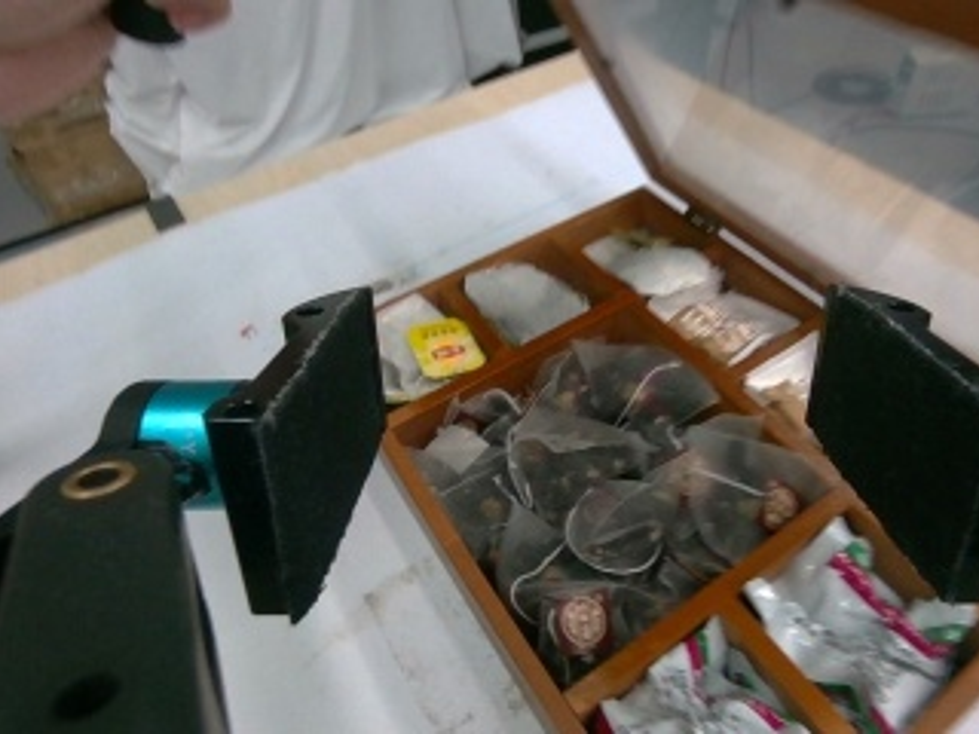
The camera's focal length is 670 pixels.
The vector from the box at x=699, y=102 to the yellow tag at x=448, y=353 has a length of 0.14 m.
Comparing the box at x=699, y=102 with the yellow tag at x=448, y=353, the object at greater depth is the yellow tag.
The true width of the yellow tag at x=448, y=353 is 0.03 m.
